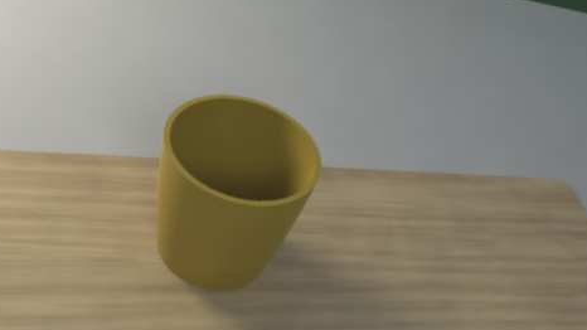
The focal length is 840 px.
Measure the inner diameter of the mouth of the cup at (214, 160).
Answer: 85 millimeters
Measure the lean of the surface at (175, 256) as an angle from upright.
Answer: 9 degrees
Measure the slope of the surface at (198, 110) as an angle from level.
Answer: 86 degrees
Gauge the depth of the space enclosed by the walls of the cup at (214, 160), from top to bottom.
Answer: 79 millimeters
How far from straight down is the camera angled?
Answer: 50 degrees
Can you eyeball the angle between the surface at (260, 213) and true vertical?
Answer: 3 degrees
